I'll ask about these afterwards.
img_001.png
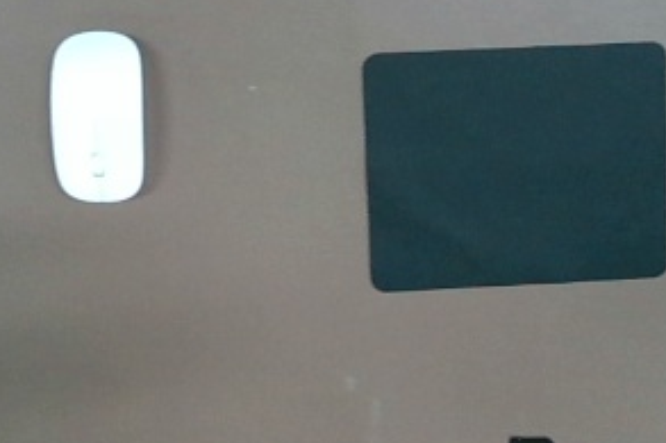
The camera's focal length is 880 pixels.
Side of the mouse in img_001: left.
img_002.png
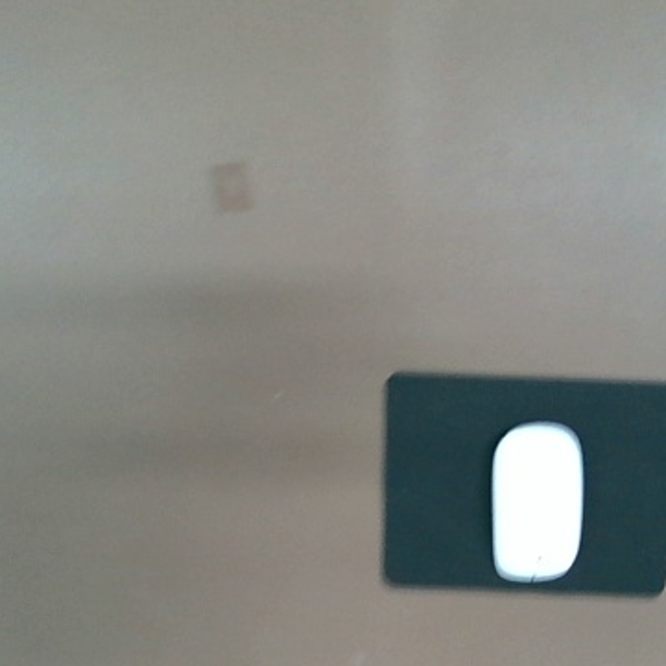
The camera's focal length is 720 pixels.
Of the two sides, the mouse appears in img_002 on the right.
